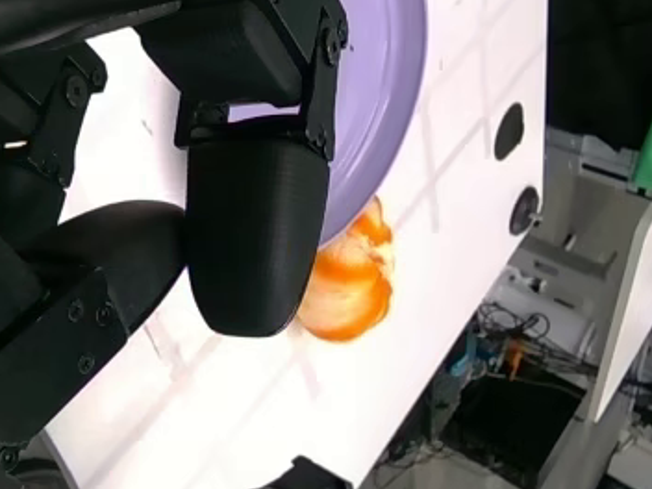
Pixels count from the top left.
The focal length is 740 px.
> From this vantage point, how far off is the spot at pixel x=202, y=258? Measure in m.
Roughly 0.14 m
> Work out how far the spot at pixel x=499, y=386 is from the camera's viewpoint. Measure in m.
Roughly 3.08 m
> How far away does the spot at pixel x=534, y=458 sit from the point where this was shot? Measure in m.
Roughly 2.90 m
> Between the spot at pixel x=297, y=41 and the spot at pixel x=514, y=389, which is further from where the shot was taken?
The spot at pixel x=514, y=389
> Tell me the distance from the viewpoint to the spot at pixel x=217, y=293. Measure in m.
Roughly 0.14 m
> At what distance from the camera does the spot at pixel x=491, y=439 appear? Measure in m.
Roughly 2.95 m
